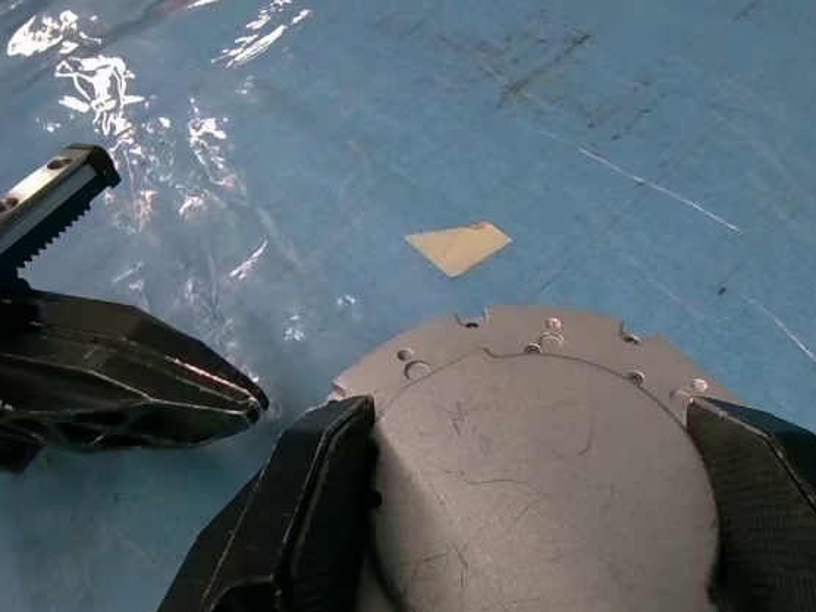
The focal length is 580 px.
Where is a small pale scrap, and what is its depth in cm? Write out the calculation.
Location: (458, 248)
Edge pixels: (426, 256), (509, 242)
Size in pixels = √((509 - 426)² + (256 - 242)²) = 84 px
Actual size ≈ 2.8 cm
Distance = focal length × actual size / size in pixels = 580 × 2.8 / 84 = 19.3 cm
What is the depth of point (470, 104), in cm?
23.3
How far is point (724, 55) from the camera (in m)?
0.210
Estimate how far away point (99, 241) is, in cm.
24.5
